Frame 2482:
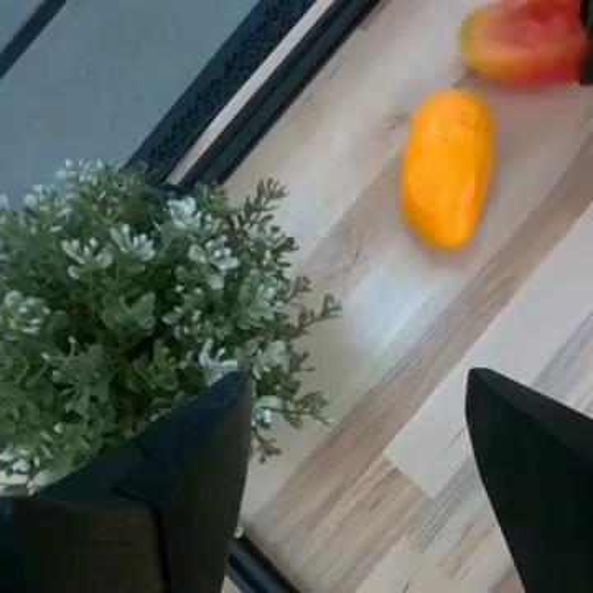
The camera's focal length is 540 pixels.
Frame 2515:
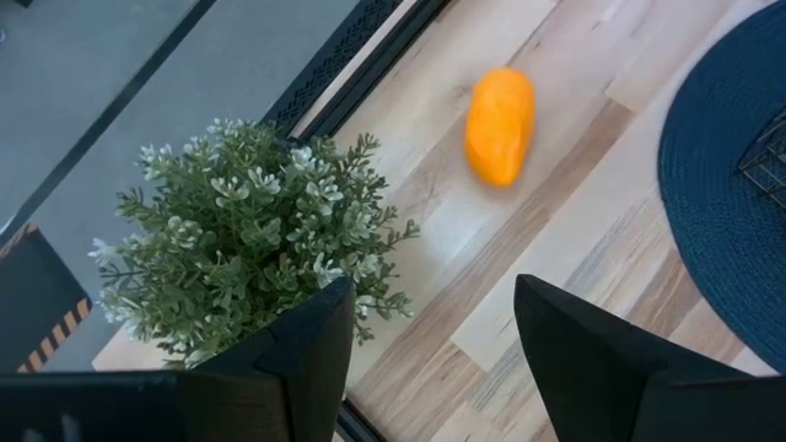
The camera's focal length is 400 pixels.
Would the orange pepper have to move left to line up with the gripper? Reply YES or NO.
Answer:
YES
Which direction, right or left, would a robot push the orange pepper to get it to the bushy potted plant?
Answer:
left
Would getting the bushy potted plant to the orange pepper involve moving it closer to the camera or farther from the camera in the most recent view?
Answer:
farther
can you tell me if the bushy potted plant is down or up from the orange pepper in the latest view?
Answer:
down
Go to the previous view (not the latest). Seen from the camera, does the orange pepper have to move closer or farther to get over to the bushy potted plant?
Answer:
closer
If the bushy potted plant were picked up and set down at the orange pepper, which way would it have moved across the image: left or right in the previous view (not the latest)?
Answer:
right
